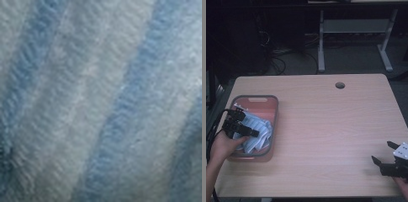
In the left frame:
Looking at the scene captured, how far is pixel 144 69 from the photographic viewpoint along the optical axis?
8.6 cm

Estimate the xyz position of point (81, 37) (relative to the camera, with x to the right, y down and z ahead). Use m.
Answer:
(-0.004, -0.012, 0.084)

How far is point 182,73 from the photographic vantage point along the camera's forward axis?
89mm

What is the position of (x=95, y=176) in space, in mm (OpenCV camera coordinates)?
(-1, 15, 85)

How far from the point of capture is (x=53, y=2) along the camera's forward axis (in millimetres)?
84

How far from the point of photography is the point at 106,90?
0.280 ft

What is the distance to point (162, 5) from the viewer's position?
8.5cm

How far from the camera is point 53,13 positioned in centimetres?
8.4

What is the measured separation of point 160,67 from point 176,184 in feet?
0.083

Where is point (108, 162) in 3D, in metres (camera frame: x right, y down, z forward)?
(0.001, 0.012, 0.086)

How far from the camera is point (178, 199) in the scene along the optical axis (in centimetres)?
9.4

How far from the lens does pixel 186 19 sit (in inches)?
3.42

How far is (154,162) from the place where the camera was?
0.089 meters
